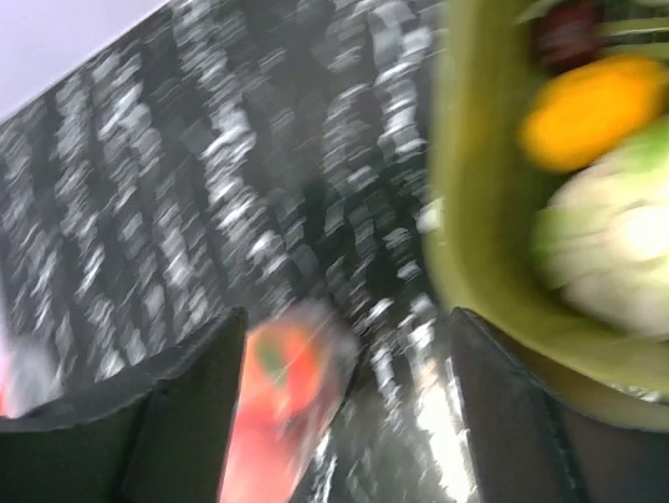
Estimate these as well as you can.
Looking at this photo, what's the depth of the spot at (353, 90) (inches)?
approximately 18.6 inches

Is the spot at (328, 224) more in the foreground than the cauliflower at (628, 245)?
no

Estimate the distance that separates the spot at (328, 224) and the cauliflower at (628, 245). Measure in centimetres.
approximately 28.0 centimetres

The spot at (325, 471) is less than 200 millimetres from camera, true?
no

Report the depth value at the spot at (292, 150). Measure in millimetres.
approximately 507 millimetres

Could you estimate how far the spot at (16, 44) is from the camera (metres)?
approximately 0.604 metres

